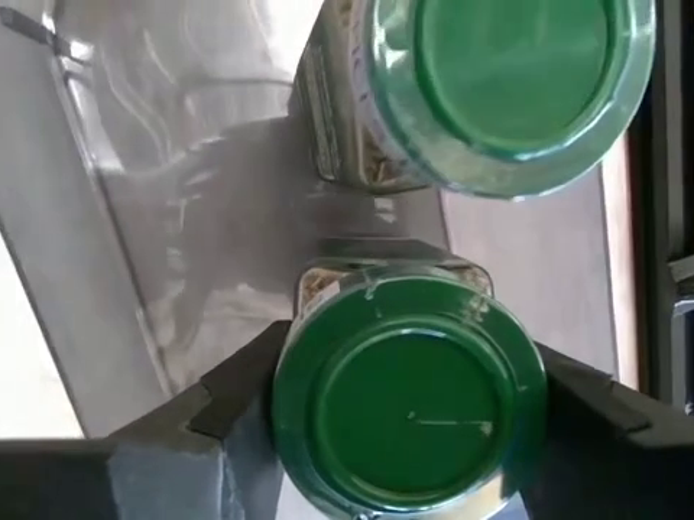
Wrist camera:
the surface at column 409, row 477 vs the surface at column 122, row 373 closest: the surface at column 409, row 477
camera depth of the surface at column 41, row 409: 17.6 cm
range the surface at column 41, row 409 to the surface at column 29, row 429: 1.0 cm
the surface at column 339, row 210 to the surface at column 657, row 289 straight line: 13.9 cm
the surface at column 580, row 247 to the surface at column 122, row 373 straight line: 19.6 cm
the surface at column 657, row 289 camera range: 19.6 cm
